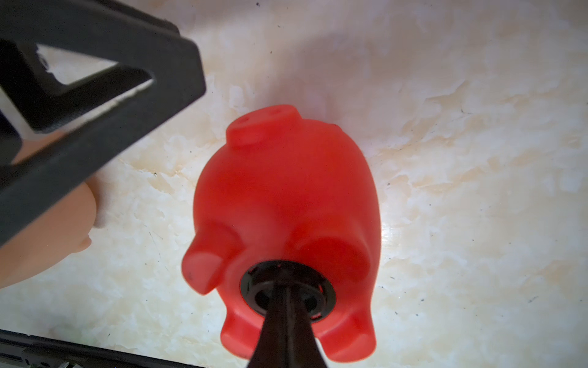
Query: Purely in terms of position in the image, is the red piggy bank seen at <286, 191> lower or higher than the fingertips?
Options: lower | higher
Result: higher
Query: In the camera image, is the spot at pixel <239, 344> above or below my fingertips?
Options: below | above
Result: below
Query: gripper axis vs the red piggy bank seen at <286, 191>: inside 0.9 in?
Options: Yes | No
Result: No
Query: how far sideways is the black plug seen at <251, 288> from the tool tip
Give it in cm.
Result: left: 1.6 cm
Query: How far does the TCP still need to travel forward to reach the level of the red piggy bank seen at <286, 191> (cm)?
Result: 0.9 cm
